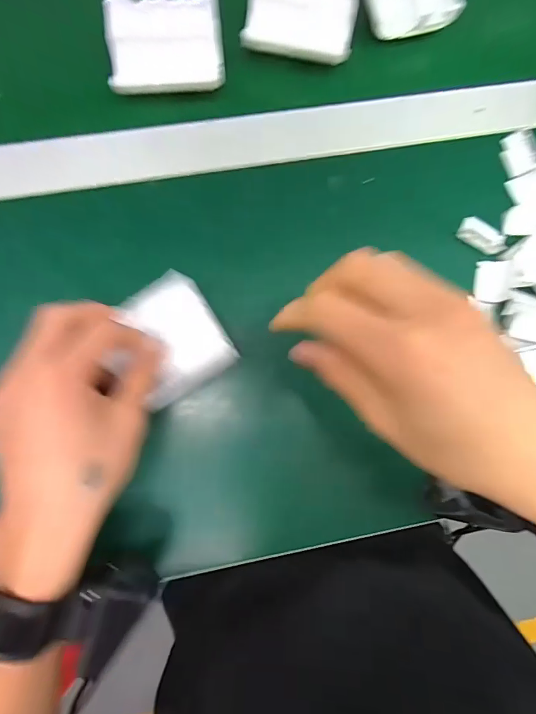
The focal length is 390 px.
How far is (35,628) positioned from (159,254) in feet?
0.880

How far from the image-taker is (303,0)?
31.1cm

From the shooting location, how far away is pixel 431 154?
0.326 m

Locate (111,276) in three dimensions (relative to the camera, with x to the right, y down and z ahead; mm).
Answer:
(-132, -67, 333)

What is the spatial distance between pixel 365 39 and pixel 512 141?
0.149 m

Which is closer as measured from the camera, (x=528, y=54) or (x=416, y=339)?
(x=416, y=339)

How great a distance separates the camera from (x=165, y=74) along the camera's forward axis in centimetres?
30.9

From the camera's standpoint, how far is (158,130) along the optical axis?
0.326m

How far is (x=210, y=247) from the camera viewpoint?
1.118ft

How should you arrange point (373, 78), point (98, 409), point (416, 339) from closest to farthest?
point (416, 339) < point (98, 409) < point (373, 78)

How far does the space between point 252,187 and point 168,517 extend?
0.269 meters

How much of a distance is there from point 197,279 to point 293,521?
0.241 m

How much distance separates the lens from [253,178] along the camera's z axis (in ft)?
1.027

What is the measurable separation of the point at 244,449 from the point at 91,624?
0.576 feet

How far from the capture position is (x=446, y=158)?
1.067 ft

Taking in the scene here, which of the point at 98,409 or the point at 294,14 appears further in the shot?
the point at 294,14

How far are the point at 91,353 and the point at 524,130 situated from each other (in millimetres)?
371

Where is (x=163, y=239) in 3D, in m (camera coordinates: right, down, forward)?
(-0.088, -0.098, 0.333)

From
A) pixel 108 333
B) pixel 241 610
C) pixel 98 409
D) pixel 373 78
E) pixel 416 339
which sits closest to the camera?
pixel 416 339

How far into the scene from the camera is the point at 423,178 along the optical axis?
32.5 centimetres

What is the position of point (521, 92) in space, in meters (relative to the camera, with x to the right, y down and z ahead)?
(0.211, -0.220, 0.325)

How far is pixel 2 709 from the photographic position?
0.700 feet

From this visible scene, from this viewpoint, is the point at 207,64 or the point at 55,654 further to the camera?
the point at 207,64
